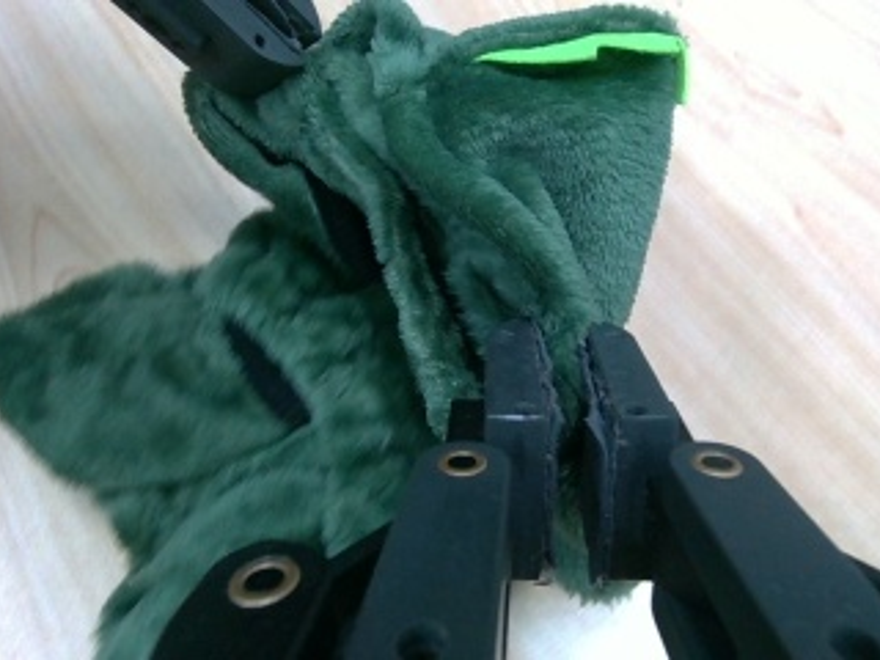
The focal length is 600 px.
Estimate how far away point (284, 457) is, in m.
0.146
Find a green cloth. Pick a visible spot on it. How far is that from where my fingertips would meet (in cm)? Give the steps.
Where the fingertips would meet: at (552, 364), depth ≈ 11.2 cm
Green cloth: at (229, 391), depth ≈ 15.7 cm
Ahead = object depth - fingertip depth = 15.7 - 11.2 = 4.5 cm
Right of the fingertips ≈ -8.1 cm
Down from the fingertips ≈ 1.0 cm
Distance = √(ahead² + right² + down²) = √(4.5² + (-8.1)² + 1.0²) = 9.3 cm
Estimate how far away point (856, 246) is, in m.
0.225
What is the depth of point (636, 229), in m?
0.132
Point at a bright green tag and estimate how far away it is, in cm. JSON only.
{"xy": [573, 50], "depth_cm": 11.5}
